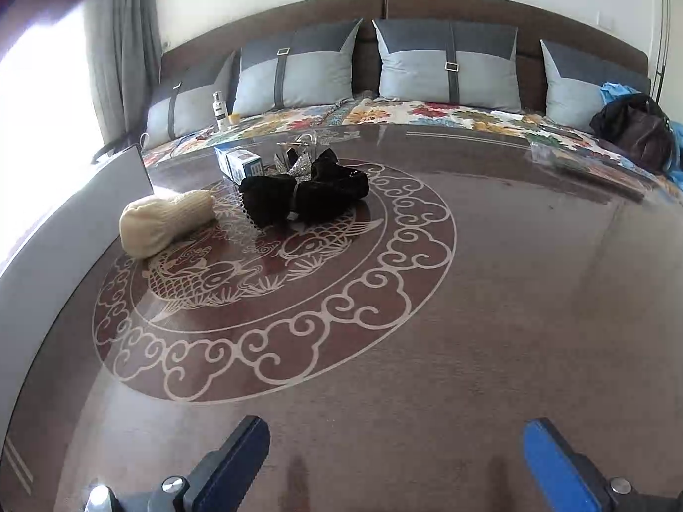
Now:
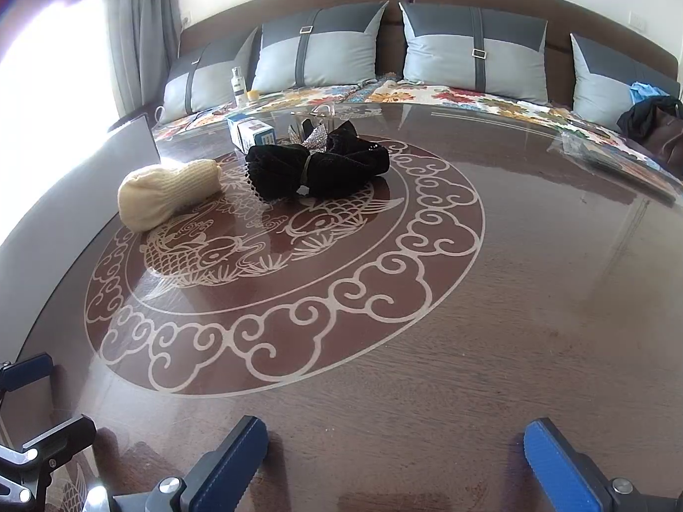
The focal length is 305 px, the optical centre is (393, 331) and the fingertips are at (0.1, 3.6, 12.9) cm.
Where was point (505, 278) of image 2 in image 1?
[476, 284]
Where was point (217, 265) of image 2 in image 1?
[219, 287]
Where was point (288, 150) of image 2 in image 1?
[277, 181]
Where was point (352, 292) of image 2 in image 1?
[342, 305]
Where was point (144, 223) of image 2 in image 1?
[146, 251]
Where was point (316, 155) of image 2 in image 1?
[303, 184]
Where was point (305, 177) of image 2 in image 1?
[294, 204]
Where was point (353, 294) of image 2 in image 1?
[343, 307]
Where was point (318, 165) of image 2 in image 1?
[305, 193]
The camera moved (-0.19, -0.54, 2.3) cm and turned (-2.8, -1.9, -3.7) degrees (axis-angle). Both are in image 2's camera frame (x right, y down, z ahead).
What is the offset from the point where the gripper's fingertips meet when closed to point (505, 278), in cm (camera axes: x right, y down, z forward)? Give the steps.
Match in image 1: (476, 284)
Lens distortion: too large to triangulate
Depth by eye ~ 16.2 cm
Right of the camera ~ 6.3 cm
Down from the camera ~ -3.0 cm
Offset = (right, down, depth) - fingertips = (6.3, -3.0, 16.2) - (0.1, 3.6, 12.9) = (6.2, -6.6, 3.3) cm
Would the fingertips close on that exact spot? no
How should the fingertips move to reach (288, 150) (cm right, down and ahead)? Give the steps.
Match in image 1: (277, 181)
Lens distortion: too large to triangulate
Depth by eye ~ 18.2 cm
Right of the camera ~ -7.6 cm
Down from the camera ~ -13.0 cm
Offset = (right, down, depth) - fingertips = (-7.6, -13.0, 18.2) - (0.1, 3.6, 12.9) = (-7.7, -16.6, 5.3) cm
Would the fingertips close on that exact spot? no
